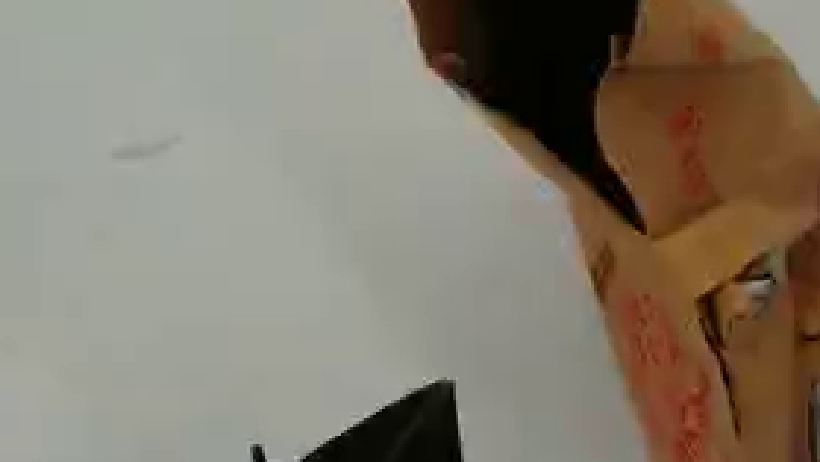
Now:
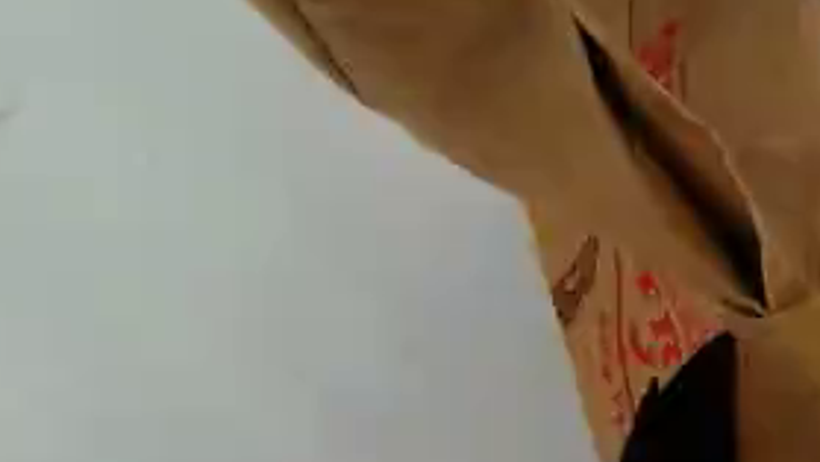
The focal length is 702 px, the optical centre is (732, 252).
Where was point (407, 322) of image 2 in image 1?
[481, 302]
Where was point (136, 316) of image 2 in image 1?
[271, 298]
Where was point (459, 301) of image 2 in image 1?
[523, 286]
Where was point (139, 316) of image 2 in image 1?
[273, 298]
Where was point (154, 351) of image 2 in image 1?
[283, 325]
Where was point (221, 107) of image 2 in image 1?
[345, 138]
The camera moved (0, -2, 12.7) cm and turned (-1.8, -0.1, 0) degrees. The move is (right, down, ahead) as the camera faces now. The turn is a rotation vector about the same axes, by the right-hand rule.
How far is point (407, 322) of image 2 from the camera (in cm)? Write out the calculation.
Match in image 1: (481, 302)
Lens distortion: small
Corrected for the turn = (481, 302) rotated by (1.8, 0.1, 0) degrees = (483, 280)
Shift in x = 483 − 407 = 76 px
Pixels from centre = 483 − 732 = -249 px
Depth = (focal length × move right − pixels from centre × move ahead) ÷ shift = (702 × 0 − (-249) × 12.7) ÷ 76 = (0 − (-3162.3)) ÷ 76 = 3162.3 ÷ 76 = 41.6 cm
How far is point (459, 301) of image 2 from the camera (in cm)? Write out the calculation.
Match in image 1: (523, 286)
Lens distortion: small
Corrected for the turn = (523, 286) rotated by (1.8, 0.1, 0) degrees = (525, 264)
Shift in x = 525 − 459 = 66 px
Pixels from centre = 525 − 732 = -207 px
Depth = (focal length × move right − pixels from centre × move ahead) ÷ shift = (702 × 0 − (-207) × 12.7) ÷ 66 = (0 − (-2628.9)) ÷ 66 = 2628.9 ÷ 66 = 39.8 cm
